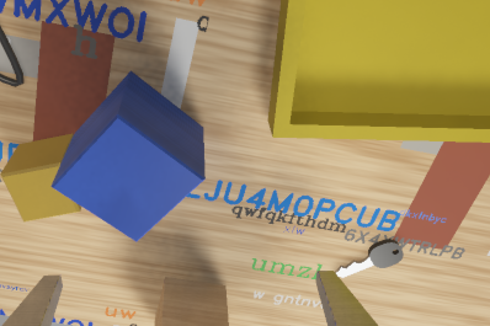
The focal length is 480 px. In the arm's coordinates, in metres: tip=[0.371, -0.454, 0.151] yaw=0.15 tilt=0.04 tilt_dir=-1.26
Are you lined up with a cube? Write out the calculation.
Cube: pixel (133, 159)
Spot straight below the gripper: (191, 87)
Offset right in the picture ≈ -0.024 m
Offset up in the picture ≈ -0.011 m
Picture right, in the arm's axes = (cos(yaw), sin(yaw)) = (cos(0.15), sin(0.15)) = (0.989, 0.149)
Picture up, in the arm's axes = (-sin(yaw), cos(yaw)) = (-0.149, 0.989)
Move = offset right * picture right + offset up * picture up = -0.024 * (0.989, 0.149) + (-0.011) * (-0.149, 0.989) = (-0.022, -0.014) m
Goal = tip + move = (0.371, -0.454) + (-0.022, -0.014) = (0.349, -0.468) m
Length of the move = sqrt((-0.022)^2 + (-0.014)^2) = 0.026 m
Lined up (within 0.02 m)? 0.026 >= 0.02, so no
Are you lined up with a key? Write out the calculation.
Key: pixel (374, 257)
Spot straight below the gripper: (191, 87)
Offset right in the picture ≈ 0.104 m
Offset up in the picture ≈ -0.112 m
Picture right, in the arm's axes = (cos(yaw), sin(yaw)) = (cos(0.15), sin(0.15)) = (0.989, 0.149)
Picture up, in the arm's axes = (-sin(yaw), cos(yaw)) = (-0.149, 0.989)
Move = offset right * picture right + offset up * picture up = 0.104 * (0.989, 0.149) + (-0.112) * (-0.149, 0.989) = (0.120, -0.095) m
Goal = tip + move = (0.371, -0.454) + (0.120, -0.095) = (0.491, -0.549) m
Length of the move = sqrt(0.120^2 + (-0.095)^2) = 0.153 m
Lined up (within 0.02 m)? 0.153 >= 0.02, so no
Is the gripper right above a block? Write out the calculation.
Block: pixel (37, 178)
Spot straight below the gripper: (191, 87)
Offset right in the picture ≈ -0.073 m
Offset up in the picture ≈ -0.032 m
Picture right, in the arm's axes = (cos(yaw), sin(yaw)) = (cos(0.15), sin(0.15)) = (0.989, 0.149)
Picture up, in the arm's axes = (-sin(yaw), cos(yaw)) = (-0.149, 0.989)
Move = offset right * picture right + offset up * picture up = -0.073 * (0.989, 0.149) + (-0.032) * (-0.149, 0.989) = (-0.067, -0.043) m
Goal = tip + move = (0.371, -0.454) + (-0.067, -0.043) = (0.304, -0.497) m
Length of the move = sqrt((-0.067)^2 + (-0.043)^2) = 0.080 m
Lined up (within 0.02 m)? 0.080 >= 0.02, so no
